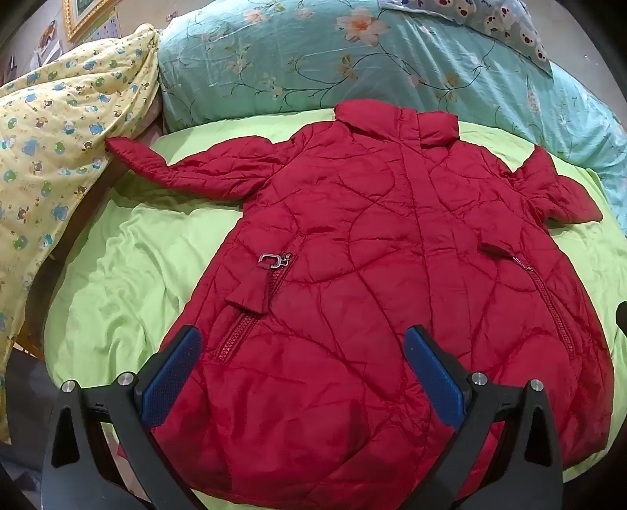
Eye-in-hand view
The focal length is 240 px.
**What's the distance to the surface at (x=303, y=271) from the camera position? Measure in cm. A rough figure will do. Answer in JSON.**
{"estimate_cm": 25}

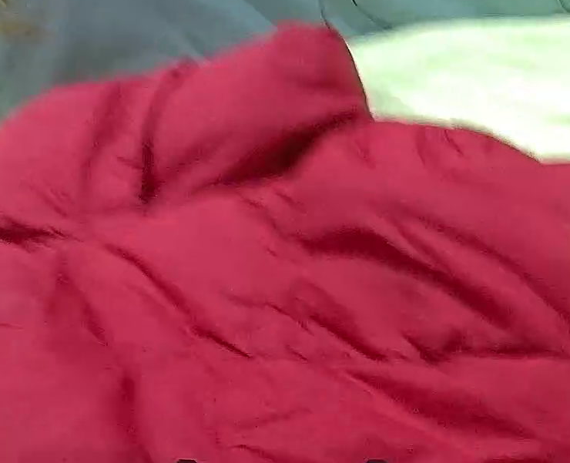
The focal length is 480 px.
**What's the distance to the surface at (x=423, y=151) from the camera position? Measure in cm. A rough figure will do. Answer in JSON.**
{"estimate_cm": 21}

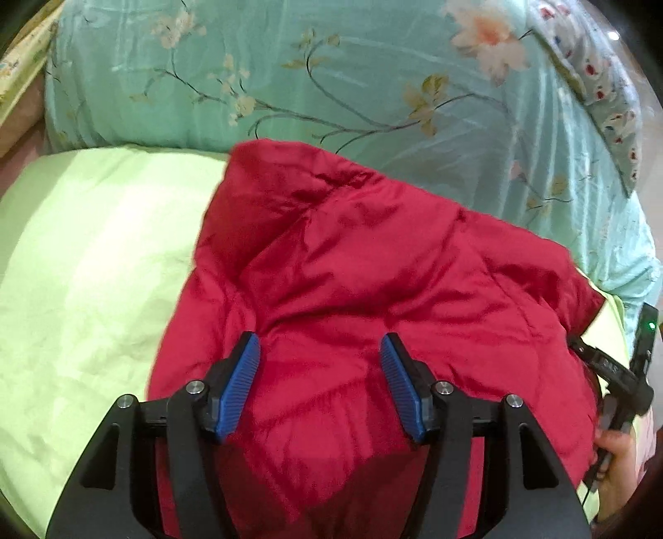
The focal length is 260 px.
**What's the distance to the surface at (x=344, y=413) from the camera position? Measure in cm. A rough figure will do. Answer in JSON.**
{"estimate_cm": 10}

